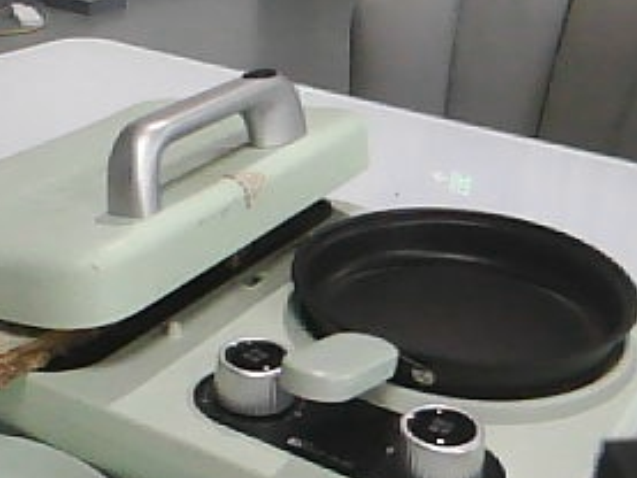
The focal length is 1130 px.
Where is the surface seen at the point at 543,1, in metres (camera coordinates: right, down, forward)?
(0.283, -0.299, 1.435)

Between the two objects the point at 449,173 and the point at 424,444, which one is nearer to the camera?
the point at 424,444

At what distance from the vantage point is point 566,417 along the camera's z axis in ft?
1.56

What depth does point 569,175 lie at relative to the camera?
910 millimetres

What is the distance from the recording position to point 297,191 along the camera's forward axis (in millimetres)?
575

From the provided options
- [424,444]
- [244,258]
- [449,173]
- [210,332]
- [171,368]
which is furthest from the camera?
[449,173]

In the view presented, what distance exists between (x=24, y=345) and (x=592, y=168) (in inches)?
23.02

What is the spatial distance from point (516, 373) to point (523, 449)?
1.49 inches

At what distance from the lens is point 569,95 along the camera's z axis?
4.685 ft

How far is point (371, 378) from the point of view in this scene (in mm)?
427

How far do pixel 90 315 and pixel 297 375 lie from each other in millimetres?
99

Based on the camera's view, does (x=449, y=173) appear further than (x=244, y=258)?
Yes

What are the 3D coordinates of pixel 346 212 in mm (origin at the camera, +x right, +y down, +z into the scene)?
(16, -16, 666)

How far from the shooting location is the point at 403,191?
0.86 m

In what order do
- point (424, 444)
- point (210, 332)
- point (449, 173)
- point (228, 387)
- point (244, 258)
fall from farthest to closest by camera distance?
point (449, 173)
point (244, 258)
point (210, 332)
point (228, 387)
point (424, 444)

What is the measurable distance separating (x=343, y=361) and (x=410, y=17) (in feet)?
3.54

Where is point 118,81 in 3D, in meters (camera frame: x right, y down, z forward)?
(-0.192, -0.151, 1.078)

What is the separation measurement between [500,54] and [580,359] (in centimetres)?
102.0

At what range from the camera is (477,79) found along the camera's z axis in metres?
1.48

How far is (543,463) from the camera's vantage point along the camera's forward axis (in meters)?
0.45

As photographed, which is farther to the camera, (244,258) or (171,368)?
(244,258)

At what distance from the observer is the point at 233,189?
529 mm

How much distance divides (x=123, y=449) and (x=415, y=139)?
56.1 centimetres
